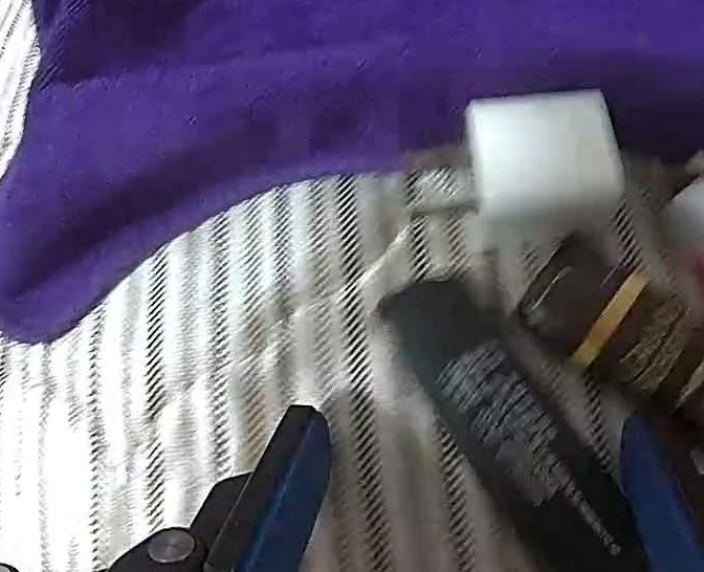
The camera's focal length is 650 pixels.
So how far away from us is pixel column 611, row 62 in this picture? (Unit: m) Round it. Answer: 0.12 metres.
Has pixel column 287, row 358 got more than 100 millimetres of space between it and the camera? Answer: Yes.
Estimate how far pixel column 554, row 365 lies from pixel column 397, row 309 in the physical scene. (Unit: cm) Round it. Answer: 4 centimetres.
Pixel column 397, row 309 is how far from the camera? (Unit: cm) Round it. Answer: 13 centimetres.
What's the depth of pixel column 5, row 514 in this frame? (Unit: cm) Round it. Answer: 14 centimetres.
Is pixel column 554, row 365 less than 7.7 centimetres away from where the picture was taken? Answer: No.
